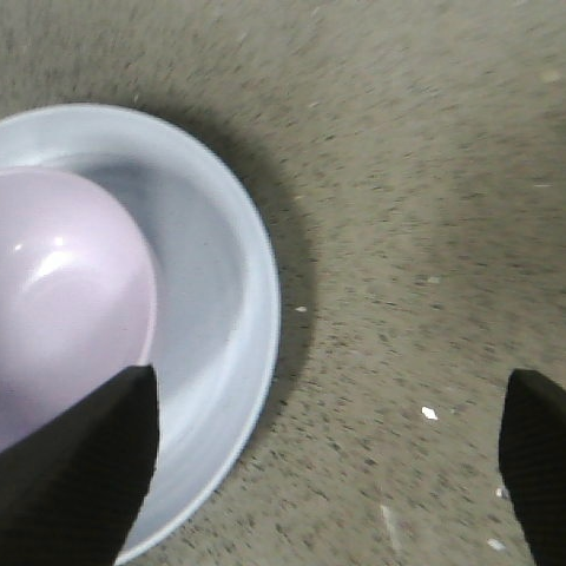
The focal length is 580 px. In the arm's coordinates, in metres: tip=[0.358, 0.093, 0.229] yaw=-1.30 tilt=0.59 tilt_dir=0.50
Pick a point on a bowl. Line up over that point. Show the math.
Bowl: pixel (57, 274)
Spot straight below the gripper: (378, 394)
Error right in the image ~ -0.162 m
Error up in the image ~ 0.057 m
Image right, in the arm's axes = (cos(yaw), sin(yaw)) = (cos(-1.30), sin(-1.30)) = (0.267, -0.964)
Image up, in the arm's axes = (-sin(yaw), cos(yaw)) = (0.964, 0.267)
Move = error right * image right + error up * image up = -0.162 * (0.267, -0.964) + 0.057 * (0.964, 0.267) = (0.012, 0.171) m
Target = tip + move = (0.358, 0.093) + (0.012, 0.171) = (0.370, 0.264) m
Length of the move = sqrt(0.012**2 + 0.171**2) = 0.171 m
Lined up to begin with (within 0.02 m)? 0.171 >= 0.02, so no
